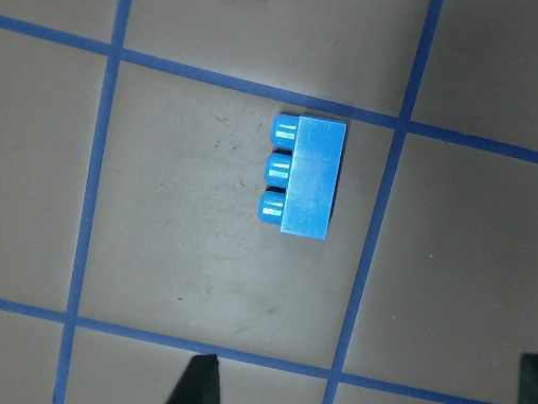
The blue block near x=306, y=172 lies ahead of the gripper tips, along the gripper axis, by 235 mm.
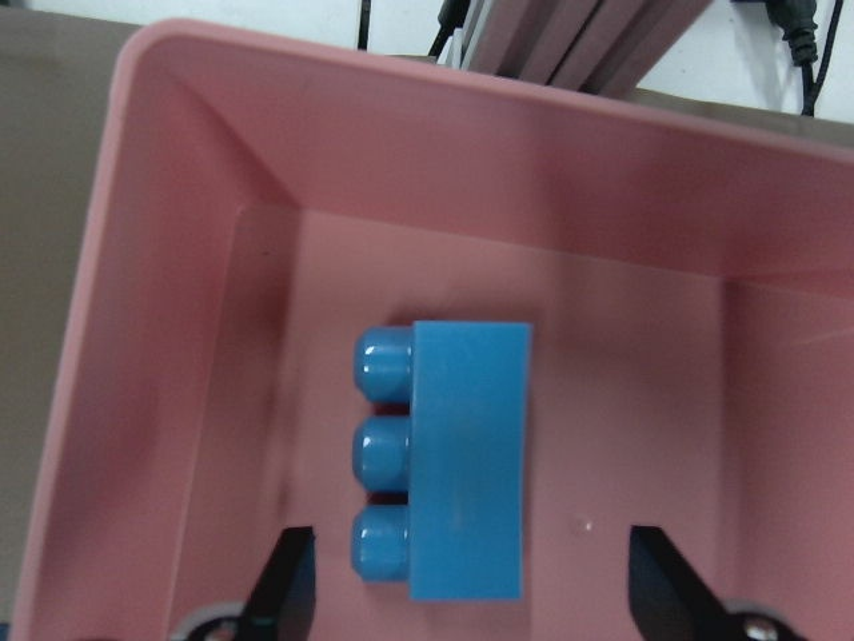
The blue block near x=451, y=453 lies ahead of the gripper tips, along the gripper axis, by 56 mm.
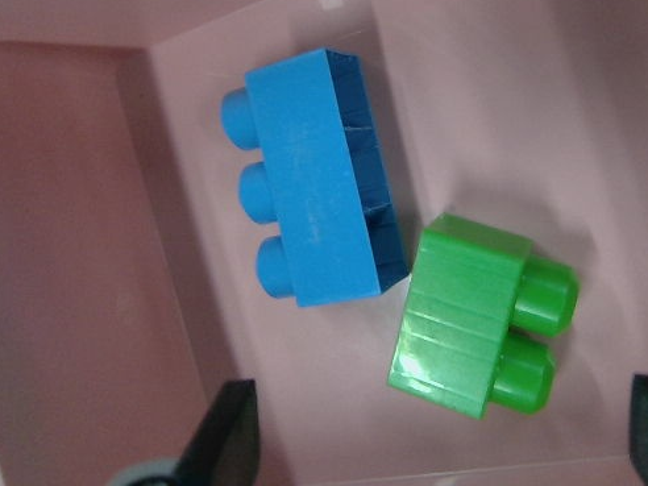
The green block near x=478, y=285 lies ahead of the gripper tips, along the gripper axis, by 59 mm.
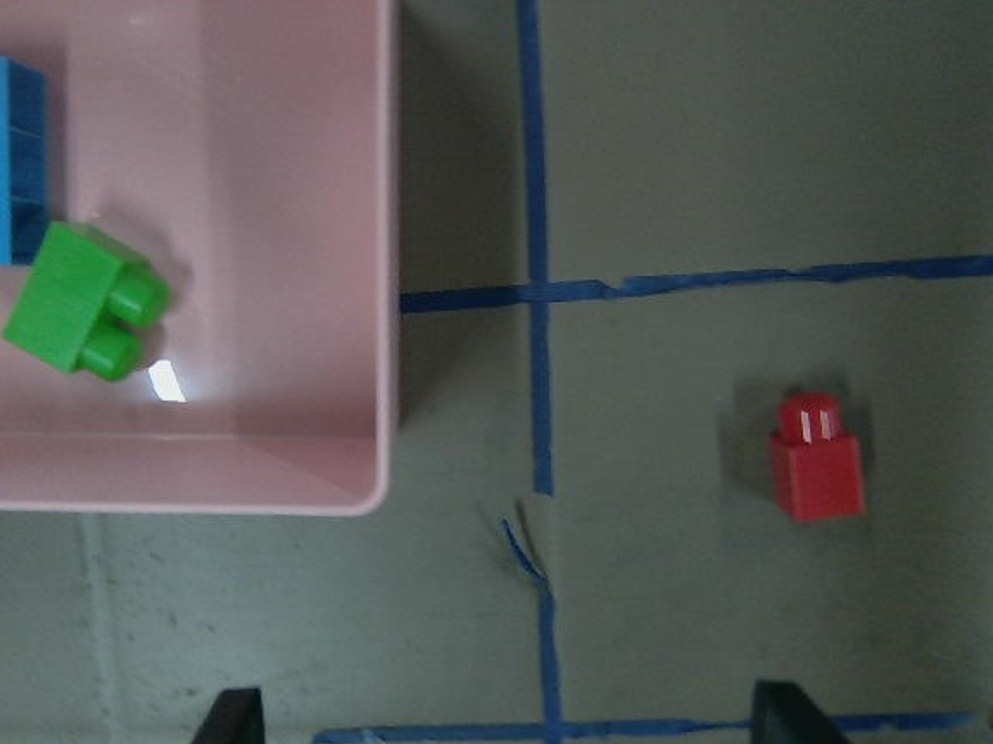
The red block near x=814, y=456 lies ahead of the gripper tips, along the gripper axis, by 217 mm.
